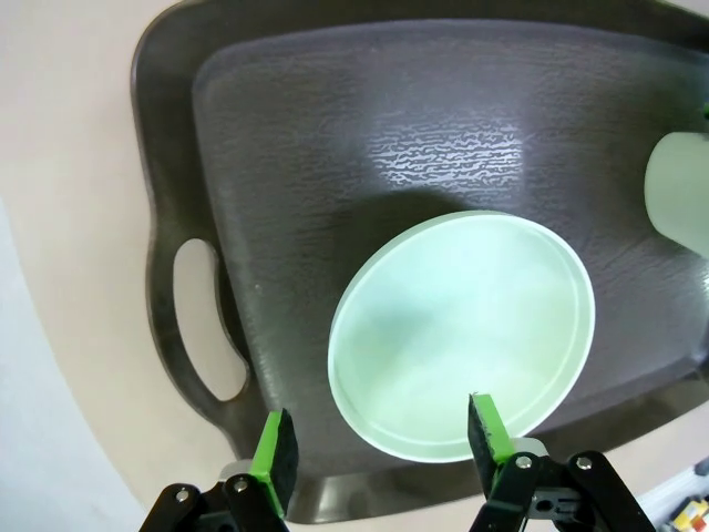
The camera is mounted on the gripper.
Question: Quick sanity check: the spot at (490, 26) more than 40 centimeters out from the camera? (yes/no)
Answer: No

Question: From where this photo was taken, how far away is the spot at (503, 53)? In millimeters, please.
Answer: About 165 millimeters

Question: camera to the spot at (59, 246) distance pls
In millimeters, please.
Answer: About 162 millimeters

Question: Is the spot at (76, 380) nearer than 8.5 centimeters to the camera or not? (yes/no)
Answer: No

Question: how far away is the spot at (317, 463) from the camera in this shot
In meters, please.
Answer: About 0.231 meters

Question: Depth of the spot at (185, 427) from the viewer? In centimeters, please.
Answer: About 20.9 centimeters

